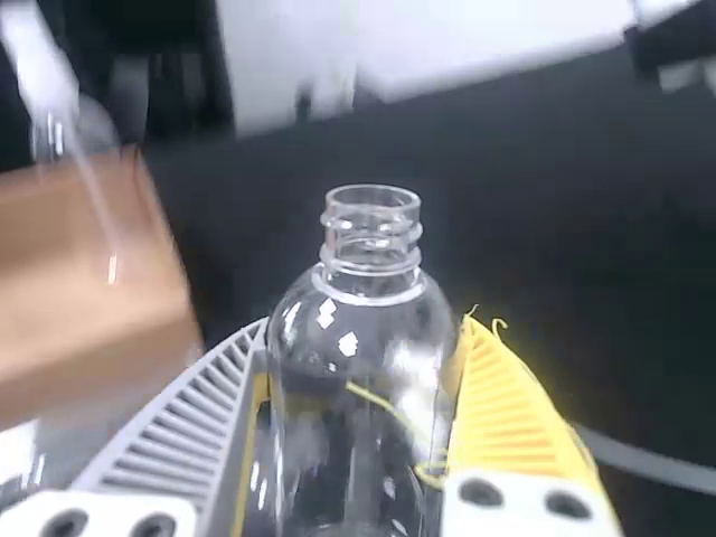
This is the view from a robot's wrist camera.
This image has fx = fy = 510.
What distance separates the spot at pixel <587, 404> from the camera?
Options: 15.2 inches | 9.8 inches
9.8 inches
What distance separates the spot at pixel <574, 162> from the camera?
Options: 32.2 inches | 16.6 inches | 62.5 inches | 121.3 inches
16.6 inches
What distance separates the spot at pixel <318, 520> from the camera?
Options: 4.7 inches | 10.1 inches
4.7 inches
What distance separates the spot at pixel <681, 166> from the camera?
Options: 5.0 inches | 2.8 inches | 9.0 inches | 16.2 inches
16.2 inches
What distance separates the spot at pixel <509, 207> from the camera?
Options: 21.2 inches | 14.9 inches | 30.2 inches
14.9 inches
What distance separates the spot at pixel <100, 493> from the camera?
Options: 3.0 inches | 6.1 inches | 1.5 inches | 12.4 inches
3.0 inches
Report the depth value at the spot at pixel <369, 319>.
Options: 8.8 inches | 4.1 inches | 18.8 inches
4.1 inches
